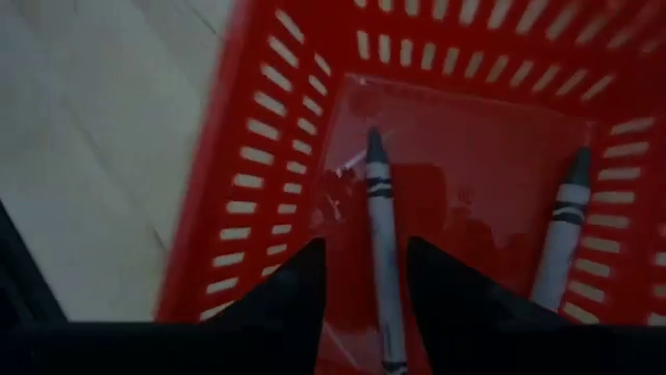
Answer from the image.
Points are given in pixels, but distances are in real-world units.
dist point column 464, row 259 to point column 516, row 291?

0.7 inches.

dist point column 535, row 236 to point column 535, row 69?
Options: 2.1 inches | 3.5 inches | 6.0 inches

2.1 inches

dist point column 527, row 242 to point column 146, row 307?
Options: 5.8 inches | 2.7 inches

5.8 inches

